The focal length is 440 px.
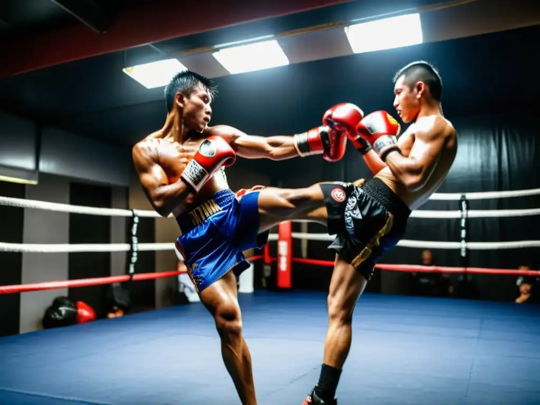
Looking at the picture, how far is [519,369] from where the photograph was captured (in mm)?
2029

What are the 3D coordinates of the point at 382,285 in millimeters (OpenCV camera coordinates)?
(1455, 1078, 5750)

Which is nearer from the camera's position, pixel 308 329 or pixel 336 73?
pixel 308 329

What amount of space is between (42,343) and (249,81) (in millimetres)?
2976

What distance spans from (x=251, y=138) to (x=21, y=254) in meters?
4.77

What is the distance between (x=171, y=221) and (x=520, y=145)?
5.19 meters

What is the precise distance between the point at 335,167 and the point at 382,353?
3.88m

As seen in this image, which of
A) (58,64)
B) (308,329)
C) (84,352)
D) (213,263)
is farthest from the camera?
(58,64)

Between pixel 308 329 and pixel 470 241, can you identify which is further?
pixel 470 241

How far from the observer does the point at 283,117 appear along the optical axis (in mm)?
5488

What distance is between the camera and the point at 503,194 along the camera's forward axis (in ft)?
13.8

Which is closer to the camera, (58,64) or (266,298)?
(58,64)

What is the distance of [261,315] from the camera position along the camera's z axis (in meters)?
3.62

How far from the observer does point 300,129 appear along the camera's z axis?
19.6ft

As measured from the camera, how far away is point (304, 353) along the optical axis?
2412 millimetres

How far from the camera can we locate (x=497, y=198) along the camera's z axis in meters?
4.66

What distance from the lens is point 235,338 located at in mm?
1427

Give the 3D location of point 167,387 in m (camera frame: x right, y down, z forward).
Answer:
(-0.43, 0.78, 1.85)

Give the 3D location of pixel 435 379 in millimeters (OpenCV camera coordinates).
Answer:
(715, 765, 1910)

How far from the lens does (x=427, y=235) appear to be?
540 centimetres

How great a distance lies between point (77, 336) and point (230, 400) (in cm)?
166

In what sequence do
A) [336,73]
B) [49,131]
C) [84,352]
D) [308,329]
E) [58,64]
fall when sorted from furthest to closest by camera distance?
1. [49,131]
2. [336,73]
3. [58,64]
4. [308,329]
5. [84,352]

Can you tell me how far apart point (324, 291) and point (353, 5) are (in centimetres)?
332
